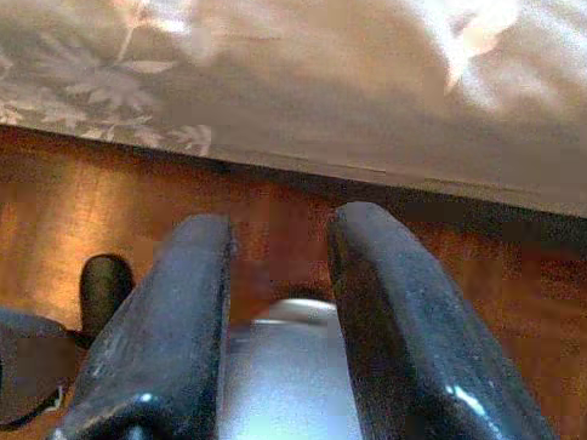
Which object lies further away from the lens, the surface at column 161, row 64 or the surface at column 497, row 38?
the surface at column 161, row 64
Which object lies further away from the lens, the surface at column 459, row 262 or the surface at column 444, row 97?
the surface at column 459, row 262
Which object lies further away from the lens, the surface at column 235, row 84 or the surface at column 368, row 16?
the surface at column 235, row 84
